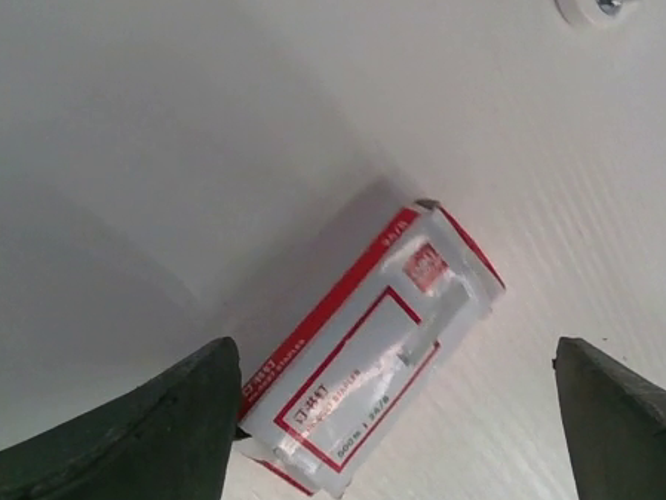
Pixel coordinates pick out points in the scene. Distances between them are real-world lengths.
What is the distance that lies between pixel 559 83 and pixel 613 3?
0.027 metres

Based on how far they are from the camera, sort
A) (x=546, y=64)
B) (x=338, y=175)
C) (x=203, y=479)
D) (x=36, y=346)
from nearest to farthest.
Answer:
(x=203, y=479), (x=36, y=346), (x=338, y=175), (x=546, y=64)

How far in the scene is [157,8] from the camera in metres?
0.145

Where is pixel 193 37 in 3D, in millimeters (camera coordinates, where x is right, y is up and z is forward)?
(-30, 47, 149)

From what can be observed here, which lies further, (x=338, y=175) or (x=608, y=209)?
(x=608, y=209)

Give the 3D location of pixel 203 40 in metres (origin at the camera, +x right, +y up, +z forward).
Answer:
(-0.028, 0.047, 0.150)

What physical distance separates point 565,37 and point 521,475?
0.141 m

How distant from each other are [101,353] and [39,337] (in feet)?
0.043

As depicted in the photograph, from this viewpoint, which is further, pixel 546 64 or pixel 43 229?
pixel 546 64

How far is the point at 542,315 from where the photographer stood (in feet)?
0.657

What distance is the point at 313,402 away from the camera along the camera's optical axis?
153 millimetres

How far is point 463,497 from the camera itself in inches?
7.75

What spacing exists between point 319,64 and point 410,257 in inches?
2.06

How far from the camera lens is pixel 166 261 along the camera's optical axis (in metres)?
0.152

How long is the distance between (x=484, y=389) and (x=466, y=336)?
20 millimetres

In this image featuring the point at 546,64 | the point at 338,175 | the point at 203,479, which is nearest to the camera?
the point at 203,479

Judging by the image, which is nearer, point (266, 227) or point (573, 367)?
point (573, 367)

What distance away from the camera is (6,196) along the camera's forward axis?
0.454 feet

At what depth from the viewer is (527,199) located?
192 mm

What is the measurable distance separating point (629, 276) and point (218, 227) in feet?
0.473

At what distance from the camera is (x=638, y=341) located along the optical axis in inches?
8.70

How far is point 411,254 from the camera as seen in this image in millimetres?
160

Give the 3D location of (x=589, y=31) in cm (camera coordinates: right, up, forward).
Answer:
(8.0, 6.8, 19.4)
